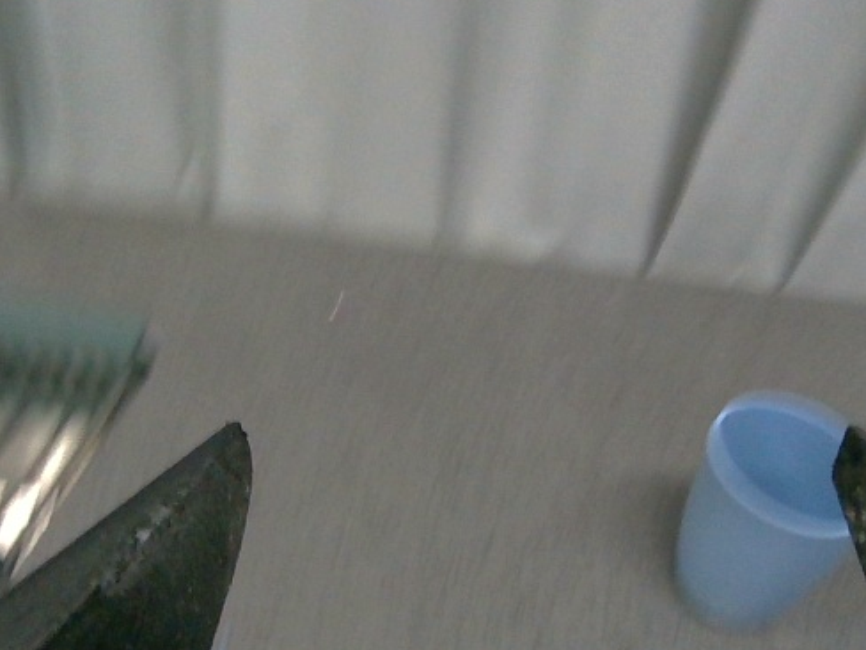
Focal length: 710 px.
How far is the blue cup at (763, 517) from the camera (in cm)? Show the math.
Physical span ≈ 12.3 cm
Edge pixels: (763, 393), (763, 626)
Apparent span = 626 - 393 = 233 px
Depth = focal length · physical span / apparent span = 710 · 12.3 / 233 = 37.5 cm
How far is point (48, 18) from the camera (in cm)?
56.2
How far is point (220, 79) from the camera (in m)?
0.585
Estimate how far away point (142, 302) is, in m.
0.523
